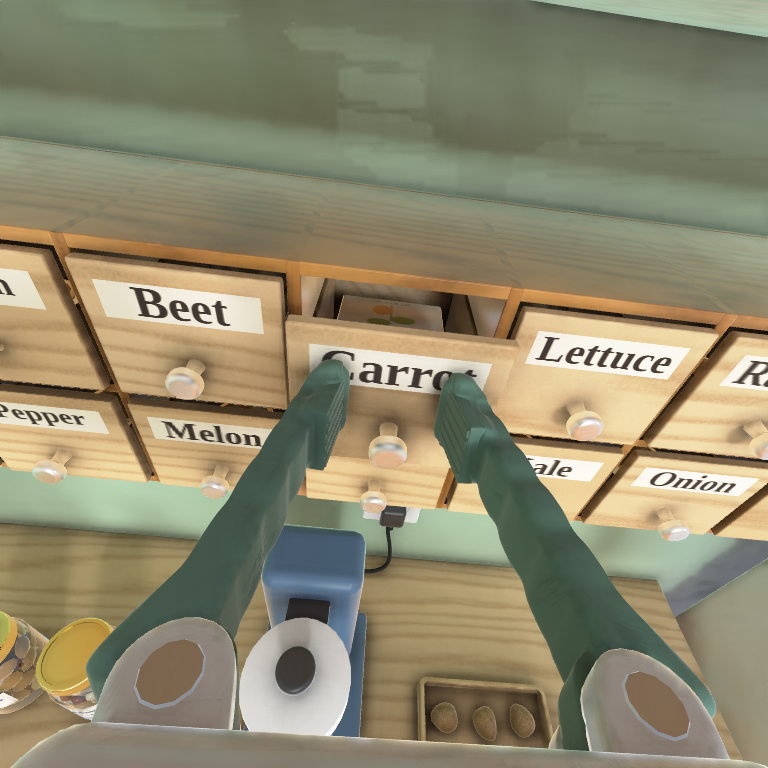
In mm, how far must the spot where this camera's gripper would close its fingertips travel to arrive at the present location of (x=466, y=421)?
43

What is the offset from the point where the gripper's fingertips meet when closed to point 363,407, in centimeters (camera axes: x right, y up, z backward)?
(-1.4, -0.4, -1.2)

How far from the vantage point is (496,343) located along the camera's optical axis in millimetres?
164

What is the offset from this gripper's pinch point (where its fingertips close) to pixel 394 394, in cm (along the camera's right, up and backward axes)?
(0.1, 0.3, -0.6)

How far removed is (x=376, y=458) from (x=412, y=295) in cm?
15.9

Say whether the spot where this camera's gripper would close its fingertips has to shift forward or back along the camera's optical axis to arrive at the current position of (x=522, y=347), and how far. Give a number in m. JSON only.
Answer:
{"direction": "forward", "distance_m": 0.025}

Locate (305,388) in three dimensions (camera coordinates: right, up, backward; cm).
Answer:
(-3.1, -0.2, -15.5)

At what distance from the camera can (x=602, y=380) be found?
0.700 ft

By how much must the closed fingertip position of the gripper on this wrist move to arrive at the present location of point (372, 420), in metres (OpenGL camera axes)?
(-0.010, -0.010, -0.017)

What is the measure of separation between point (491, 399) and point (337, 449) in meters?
0.08

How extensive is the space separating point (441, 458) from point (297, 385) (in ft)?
0.28

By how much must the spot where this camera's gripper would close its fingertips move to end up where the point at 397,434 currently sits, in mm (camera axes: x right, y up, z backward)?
(3, -18, -23)

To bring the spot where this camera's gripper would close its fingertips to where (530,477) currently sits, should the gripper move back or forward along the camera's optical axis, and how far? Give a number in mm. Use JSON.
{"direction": "back", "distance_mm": 56}

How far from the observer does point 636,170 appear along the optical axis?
0.29 metres

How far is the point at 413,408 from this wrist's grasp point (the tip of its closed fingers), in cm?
1.6

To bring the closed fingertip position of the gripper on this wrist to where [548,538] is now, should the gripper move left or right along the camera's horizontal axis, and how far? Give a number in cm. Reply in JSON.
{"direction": "right", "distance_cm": 3.7}

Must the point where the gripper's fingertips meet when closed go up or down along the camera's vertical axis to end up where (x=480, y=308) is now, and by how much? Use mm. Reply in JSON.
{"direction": "up", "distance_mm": 53}

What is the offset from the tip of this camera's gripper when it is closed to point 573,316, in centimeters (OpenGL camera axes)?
(8.7, 4.0, -1.3)

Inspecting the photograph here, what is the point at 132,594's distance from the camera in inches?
23.10

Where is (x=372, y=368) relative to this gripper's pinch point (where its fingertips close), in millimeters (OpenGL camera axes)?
(-9, 14, 4)
